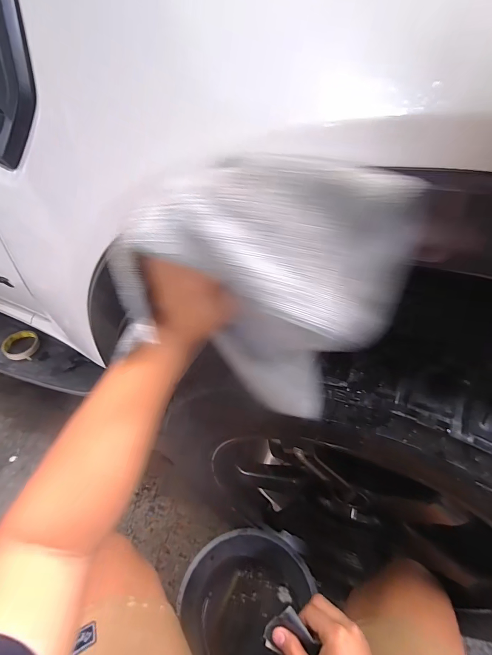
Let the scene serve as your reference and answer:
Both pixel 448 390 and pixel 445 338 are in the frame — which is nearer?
pixel 448 390

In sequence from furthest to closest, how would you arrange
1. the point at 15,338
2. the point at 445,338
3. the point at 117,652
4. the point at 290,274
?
the point at 15,338
the point at 117,652
the point at 445,338
the point at 290,274

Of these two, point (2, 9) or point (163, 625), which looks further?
point (163, 625)

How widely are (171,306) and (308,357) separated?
6.07 inches

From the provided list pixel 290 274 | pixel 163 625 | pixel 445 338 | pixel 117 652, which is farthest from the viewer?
pixel 163 625

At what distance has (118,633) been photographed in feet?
1.72

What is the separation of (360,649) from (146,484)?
0.78 metres

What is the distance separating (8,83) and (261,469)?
2.160 ft

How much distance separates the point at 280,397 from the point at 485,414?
0.20m

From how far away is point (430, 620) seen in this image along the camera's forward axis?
1.695 feet

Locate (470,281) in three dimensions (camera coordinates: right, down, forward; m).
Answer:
(0.276, -0.057, 0.404)

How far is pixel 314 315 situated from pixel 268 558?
0.81 m

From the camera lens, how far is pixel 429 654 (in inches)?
18.93

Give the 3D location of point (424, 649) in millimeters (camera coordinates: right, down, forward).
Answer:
(257, 464, 482)

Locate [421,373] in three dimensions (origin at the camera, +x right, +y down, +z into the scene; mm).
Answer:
(188, 49, 355)

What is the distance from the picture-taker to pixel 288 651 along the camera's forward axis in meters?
0.41

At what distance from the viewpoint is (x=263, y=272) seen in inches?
9.51

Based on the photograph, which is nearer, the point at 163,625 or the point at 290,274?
the point at 290,274

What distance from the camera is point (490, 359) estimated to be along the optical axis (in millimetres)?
364

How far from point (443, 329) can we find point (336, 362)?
13.9 centimetres

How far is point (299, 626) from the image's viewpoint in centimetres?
42.1

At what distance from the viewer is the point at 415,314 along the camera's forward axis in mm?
418

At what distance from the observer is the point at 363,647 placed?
0.39 meters
